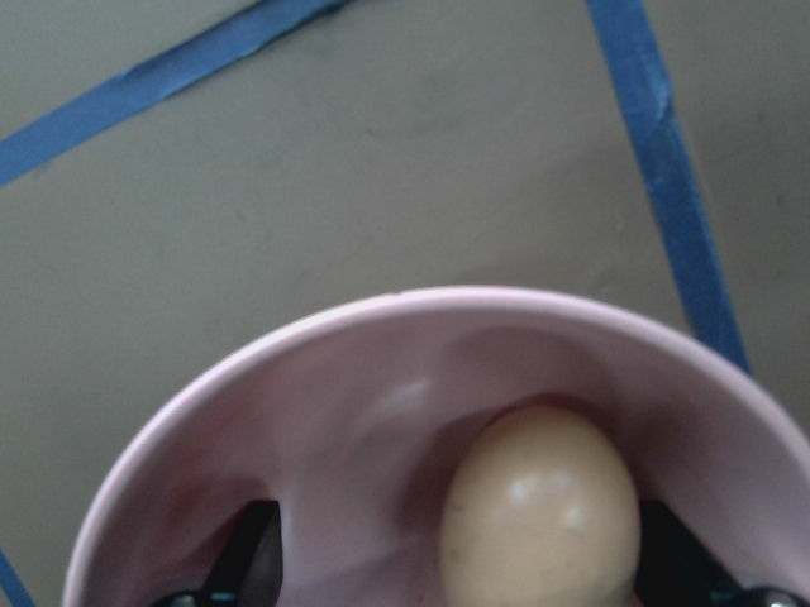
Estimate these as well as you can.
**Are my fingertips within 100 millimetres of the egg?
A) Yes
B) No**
A) Yes

